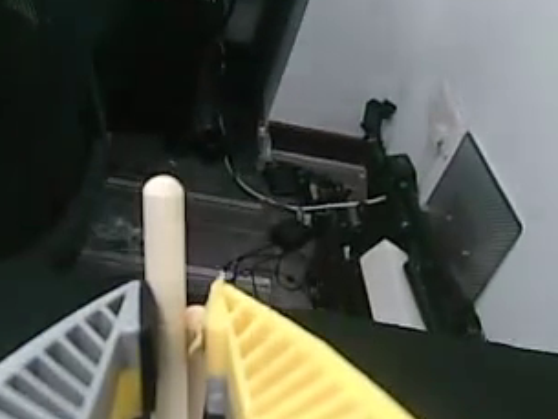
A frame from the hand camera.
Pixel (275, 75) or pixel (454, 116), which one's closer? pixel (454, 116)
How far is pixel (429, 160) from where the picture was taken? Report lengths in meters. 1.96 meters
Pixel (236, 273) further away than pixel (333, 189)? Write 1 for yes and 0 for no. 0
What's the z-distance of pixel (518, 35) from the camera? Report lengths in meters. 1.57 meters
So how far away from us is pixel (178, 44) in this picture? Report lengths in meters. 2.05 meters
